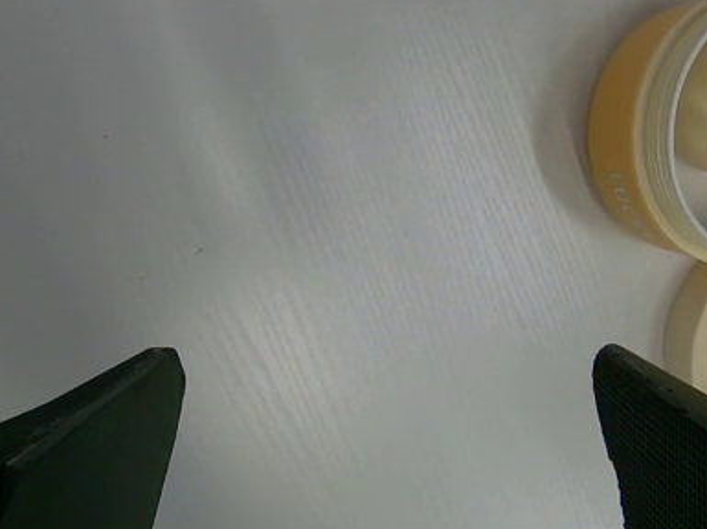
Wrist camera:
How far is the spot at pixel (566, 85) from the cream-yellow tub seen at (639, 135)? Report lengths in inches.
1.8 in
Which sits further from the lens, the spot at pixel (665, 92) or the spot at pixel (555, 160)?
The spot at pixel (555, 160)
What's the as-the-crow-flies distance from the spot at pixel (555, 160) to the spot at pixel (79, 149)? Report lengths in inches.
7.8 in
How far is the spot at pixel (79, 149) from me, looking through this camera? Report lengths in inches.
10.4 in
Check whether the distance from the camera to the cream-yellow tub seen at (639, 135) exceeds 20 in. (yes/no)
No
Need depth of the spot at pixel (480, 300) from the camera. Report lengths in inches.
12.6 in
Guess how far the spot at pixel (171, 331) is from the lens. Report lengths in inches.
11.2 in
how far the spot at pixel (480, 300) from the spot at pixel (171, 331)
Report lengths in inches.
5.2 in
